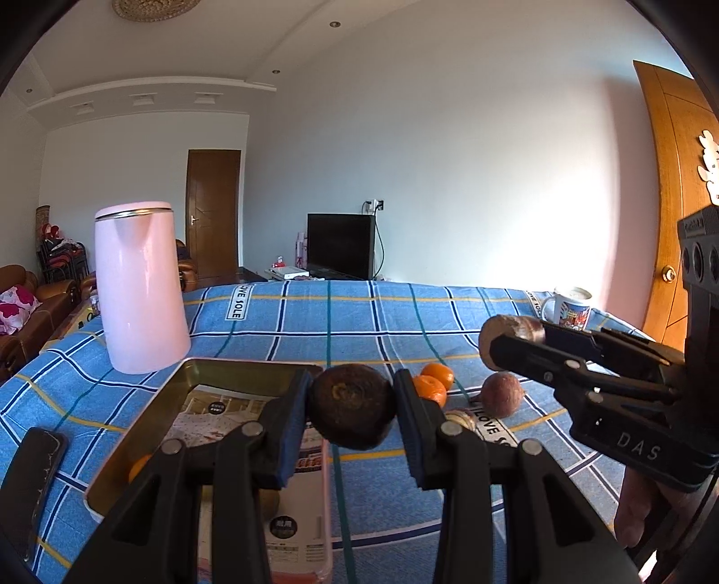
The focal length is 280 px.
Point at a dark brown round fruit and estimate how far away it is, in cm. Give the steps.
Position in the image: (350, 400)
Opposite edges: (308, 389), (391, 420)
Size in the image = sqrt((391 - 308)^2 + (420 - 389)^2) = 89 px
True size ≈ 3.6 cm
Depth = focal length * true size / size in the image = 280 * 3.6 / 89 = 11.3 cm
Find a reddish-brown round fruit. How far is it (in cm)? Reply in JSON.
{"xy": [503, 392], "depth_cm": 23.3}
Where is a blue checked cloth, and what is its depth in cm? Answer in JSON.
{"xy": [383, 325], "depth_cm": 44.8}
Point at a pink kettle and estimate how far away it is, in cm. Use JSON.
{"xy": [135, 250], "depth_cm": 24.5}
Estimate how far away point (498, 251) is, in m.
1.242
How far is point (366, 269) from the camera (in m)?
1.776
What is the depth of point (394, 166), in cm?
164.0
